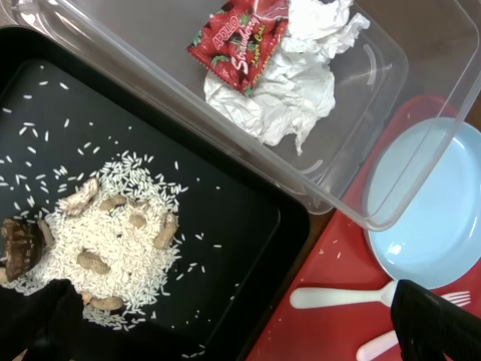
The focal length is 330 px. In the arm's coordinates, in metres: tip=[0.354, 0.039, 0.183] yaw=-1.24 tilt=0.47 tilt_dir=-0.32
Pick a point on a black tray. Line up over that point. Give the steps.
Black tray: pixel (249, 219)
Going straight down, the gripper lands at: (170, 201)
Error right in the picture ≈ 0.073 m
Error up in the picture ≈ -0.019 m
Picture right, in the arm's axes = (cos(yaw), sin(yaw)) = (cos(-1.24), sin(-1.24)) = (0.325, -0.946)
Picture up, in the arm's axes = (-sin(yaw), cos(yaw)) = (0.946, 0.325)
Move = error right * picture right + error up * picture up = 0.073 * (0.325, -0.946) + (-0.019) * (0.946, 0.325) = (0.006, -0.075) m
New position = tip + move = (0.354, 0.039) + (0.006, -0.075) = (0.360, -0.036) m
Length of the move = sqrt(0.006^2 + (-0.075)^2) = 0.075 m
Lined up before moving (within 0.02 m)? 0.075 >= 0.02, so no
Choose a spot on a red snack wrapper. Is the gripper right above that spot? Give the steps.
Red snack wrapper: pixel (234, 43)
Going straight down, the gripper lands at: (170, 201)
Error right in the picture ≈ 0.048 m
Error up in the picture ≈ 0.126 m
Picture right, in the arm's axes = (cos(yaw), sin(yaw)) = (cos(-1.24), sin(-1.24)) = (0.325, -0.946)
Picture up, in the arm's axes = (-sin(yaw), cos(yaw)) = (0.946, 0.325)
Move = error right * picture right + error up * picture up = 0.048 * (0.325, -0.946) + 0.126 * (0.946, 0.325) = (0.135, -0.004) m
New position = tip + move = (0.354, 0.039) + (0.135, -0.004) = (0.489, 0.035) m
Length of the move = sqrt(0.135^2 + (-0.004)^2) = 0.135 m
Lined up (within 0.02 m)? 0.135 >= 0.02, so no
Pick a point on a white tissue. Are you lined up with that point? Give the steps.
White tissue: pixel (291, 100)
Going straight down, the gripper lands at: (170, 201)
Error right in the picture ≈ 0.102 m
Error up in the picture ≈ 0.089 m
Picture right, in the arm's axes = (cos(yaw), sin(yaw)) = (cos(-1.24), sin(-1.24)) = (0.325, -0.946)
Picture up, in the arm's axes = (-sin(yaw), cos(yaw)) = (0.946, 0.325)
Move = error right * picture right + error up * picture up = 0.102 * (0.325, -0.946) + 0.089 * (0.946, 0.325) = (0.117, -0.068) m
New position = tip + move = (0.354, 0.039) + (0.117, -0.068) = (0.471, -0.029) m
Length of the move = sqrt(0.117^2 + (-0.068)^2) = 0.135 m
Lined up (within 0.02 m)? 0.135 >= 0.02, so no
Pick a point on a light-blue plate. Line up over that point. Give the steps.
Light-blue plate: pixel (429, 249)
Going straight down, the gripper lands at: (170, 201)
Error right in the picture ≈ 0.292 m
Error up in the picture ≈ -0.064 m
Picture right, in the arm's axes = (cos(yaw), sin(yaw)) = (cos(-1.24), sin(-1.24)) = (0.325, -0.946)
Picture up, in the arm's axes = (-sin(yaw), cos(yaw)) = (0.946, 0.325)
Move = error right * picture right + error up * picture up = 0.292 * (0.325, -0.946) + (-0.064) * (0.946, 0.325) = (0.034, -0.297) m
New position = tip + move = (0.354, 0.039) + (0.034, -0.297) = (0.388, -0.258) m
Length of the move = sqrt(0.034^2 + (-0.297)^2) = 0.299 m
Lined up before moving (within 0.02 m)? 0.299 >= 0.02, so no
